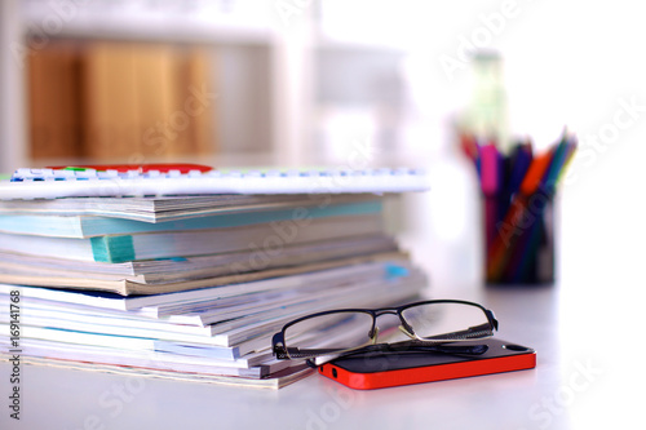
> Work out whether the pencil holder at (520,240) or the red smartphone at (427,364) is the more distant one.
pencil holder
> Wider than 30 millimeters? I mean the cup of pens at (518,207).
Yes.
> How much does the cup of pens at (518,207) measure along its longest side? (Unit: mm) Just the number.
137
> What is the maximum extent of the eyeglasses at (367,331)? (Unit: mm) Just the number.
158
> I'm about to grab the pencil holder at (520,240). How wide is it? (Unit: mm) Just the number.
86
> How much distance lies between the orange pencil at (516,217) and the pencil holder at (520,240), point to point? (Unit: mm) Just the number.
25
